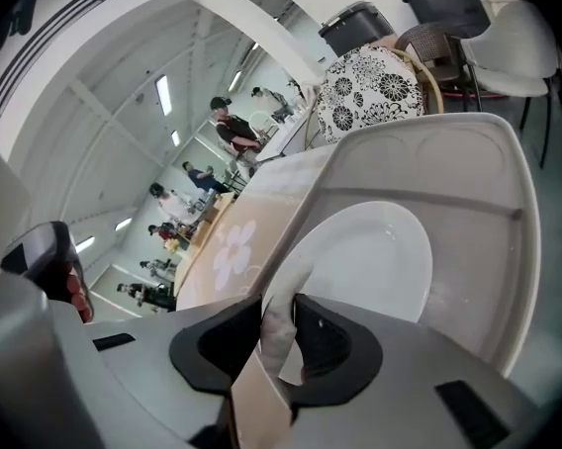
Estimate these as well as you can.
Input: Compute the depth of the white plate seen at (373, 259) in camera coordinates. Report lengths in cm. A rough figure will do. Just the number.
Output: 11
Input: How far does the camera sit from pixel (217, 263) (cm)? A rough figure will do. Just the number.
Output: 37
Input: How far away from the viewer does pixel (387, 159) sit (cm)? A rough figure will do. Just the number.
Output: 14
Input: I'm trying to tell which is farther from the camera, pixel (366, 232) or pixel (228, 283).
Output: pixel (228, 283)
